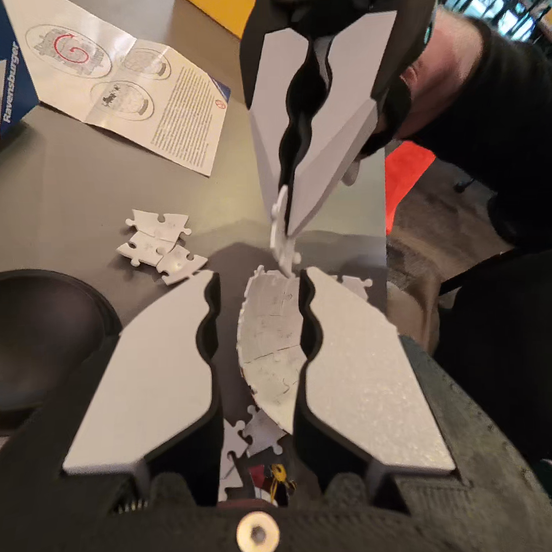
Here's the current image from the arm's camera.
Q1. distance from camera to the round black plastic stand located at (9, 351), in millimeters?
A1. 156 mm

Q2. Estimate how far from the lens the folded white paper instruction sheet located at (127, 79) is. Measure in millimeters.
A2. 312 mm

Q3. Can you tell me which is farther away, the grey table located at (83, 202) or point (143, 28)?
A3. Point (143, 28)

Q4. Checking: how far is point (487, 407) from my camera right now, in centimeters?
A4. 24.8 cm

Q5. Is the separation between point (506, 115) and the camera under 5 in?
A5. No

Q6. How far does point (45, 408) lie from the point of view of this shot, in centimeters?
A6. 6.8 cm

